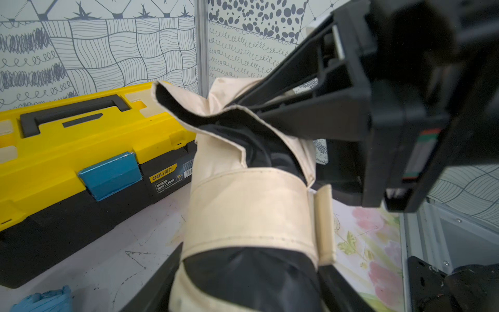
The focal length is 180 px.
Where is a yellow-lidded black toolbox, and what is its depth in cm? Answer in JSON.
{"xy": [96, 154], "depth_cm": 23.4}
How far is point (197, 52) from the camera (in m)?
0.646
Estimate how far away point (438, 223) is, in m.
0.424
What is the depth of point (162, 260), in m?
0.301
